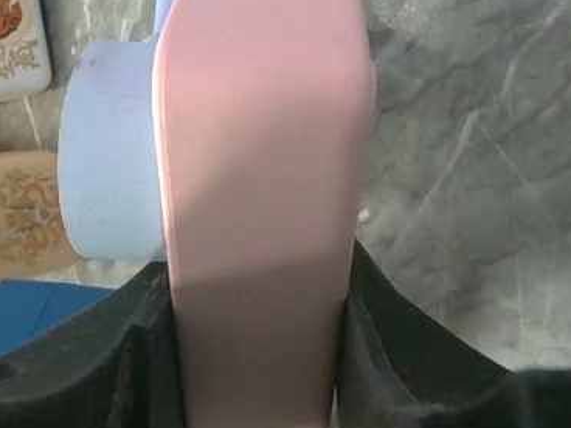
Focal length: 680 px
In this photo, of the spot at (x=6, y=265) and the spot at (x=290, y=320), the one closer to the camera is the spot at (x=290, y=320).
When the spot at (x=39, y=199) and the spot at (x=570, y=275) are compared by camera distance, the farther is the spot at (x=39, y=199).
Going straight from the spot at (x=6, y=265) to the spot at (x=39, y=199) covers 3.3 cm.
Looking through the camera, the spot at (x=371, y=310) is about 9.9 cm away.
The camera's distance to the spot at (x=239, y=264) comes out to 10.1 cm.
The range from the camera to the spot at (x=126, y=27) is 26.1 cm.
